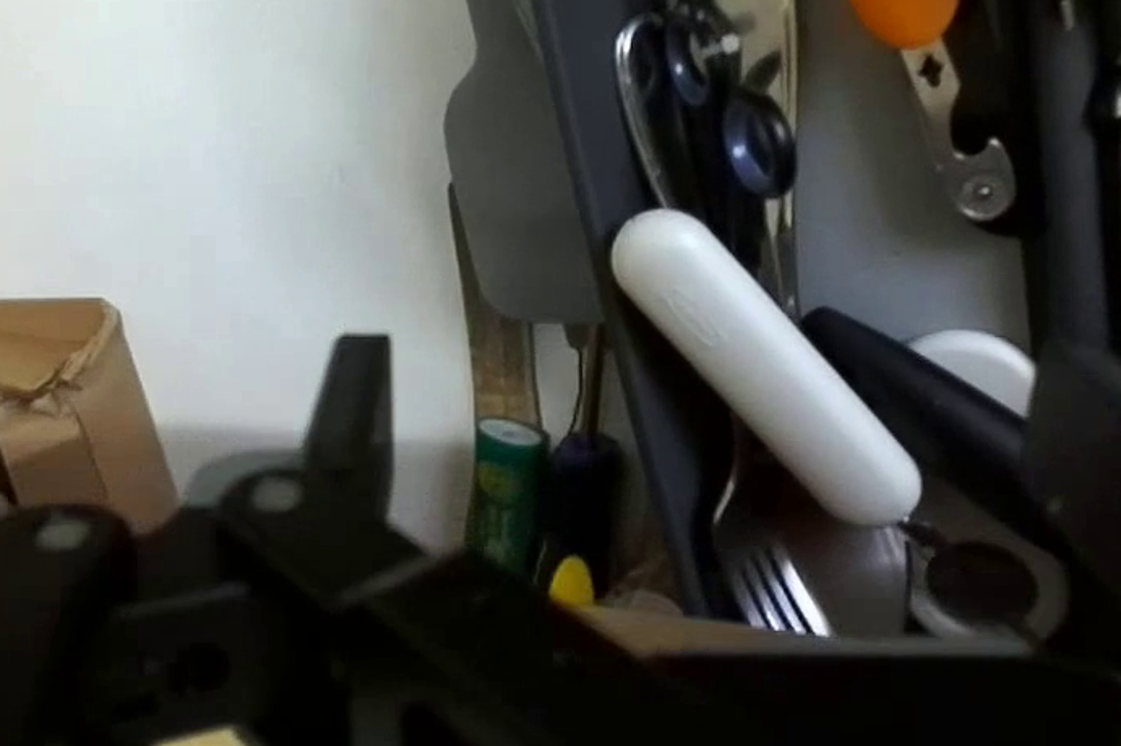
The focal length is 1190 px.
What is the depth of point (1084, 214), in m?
0.290
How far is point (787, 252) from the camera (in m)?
0.318
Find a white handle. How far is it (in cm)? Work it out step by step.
Pixel: (730, 331)
Opposite edges: (629, 220), (902, 518)
Size in the image = sqrt((902 - 629)**2 + (518 - 220)**2) = 404 px
True size ~ 10.9 cm
Depth = focal length * true size / size in the image = 1190 * 10.9 / 404 = 32.1 cm
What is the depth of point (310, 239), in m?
0.430
